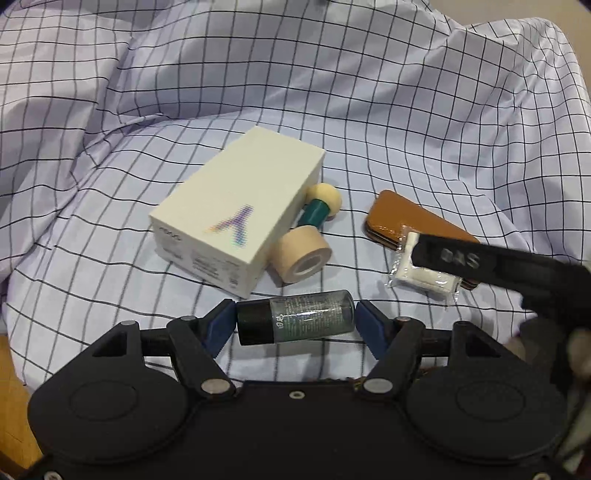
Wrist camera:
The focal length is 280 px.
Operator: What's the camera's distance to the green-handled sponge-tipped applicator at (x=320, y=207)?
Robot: 10.9 inches
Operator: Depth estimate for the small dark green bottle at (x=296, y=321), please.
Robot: 5.5 inches
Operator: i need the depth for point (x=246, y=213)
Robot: 8.3 inches
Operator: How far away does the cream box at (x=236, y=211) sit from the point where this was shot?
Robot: 8.3 inches
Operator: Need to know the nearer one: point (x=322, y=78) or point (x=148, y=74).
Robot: point (x=148, y=74)
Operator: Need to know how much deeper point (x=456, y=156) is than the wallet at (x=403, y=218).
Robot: 4.3 inches
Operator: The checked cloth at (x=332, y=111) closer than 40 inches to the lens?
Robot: yes
